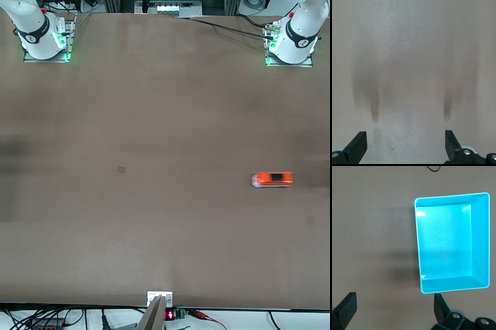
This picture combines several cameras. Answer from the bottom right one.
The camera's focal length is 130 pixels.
Question: What is the forward (approach-axis) distance from the jaw tips to the box at (453, 286)?
Answer: 0.31 m

Question: Where is the box at (453, 286) left-right relative to the gripper fingers, and how far?
Answer: right: 0.19 m

